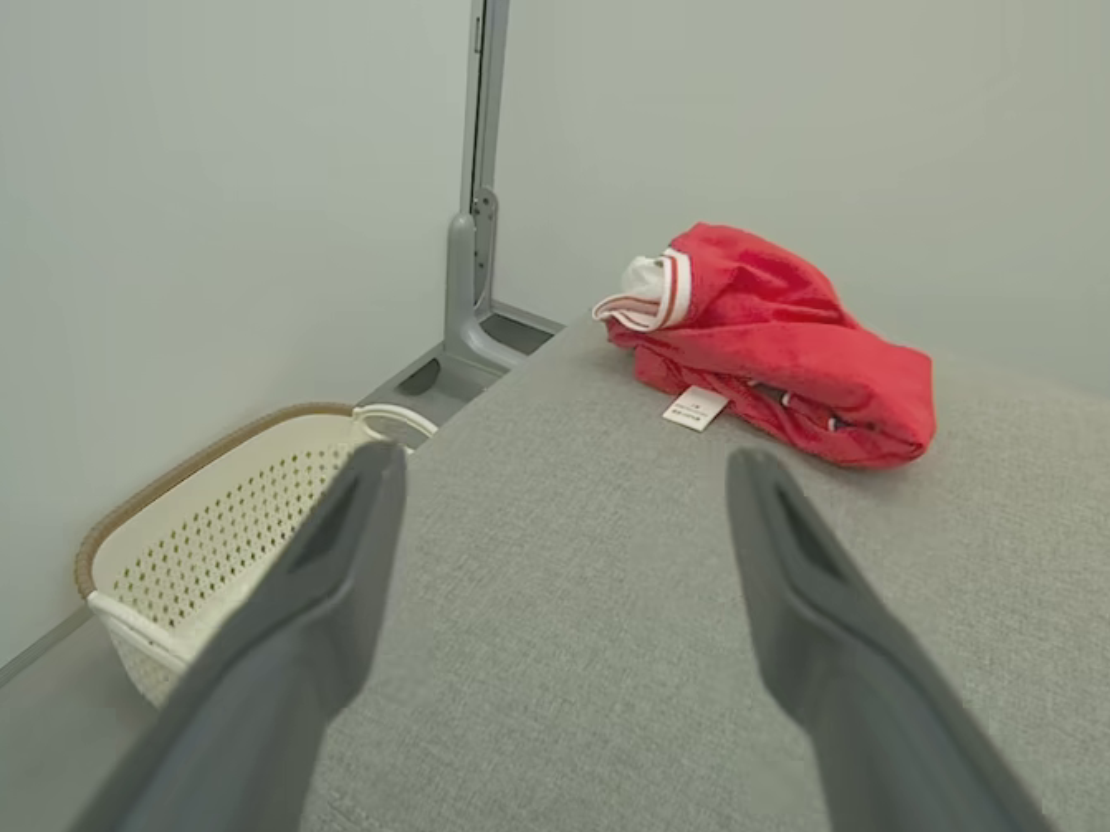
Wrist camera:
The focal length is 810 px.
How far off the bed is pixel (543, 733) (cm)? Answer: 0.0cm.
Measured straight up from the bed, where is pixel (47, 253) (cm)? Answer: 2.5cm.
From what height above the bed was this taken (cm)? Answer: 26.6cm.
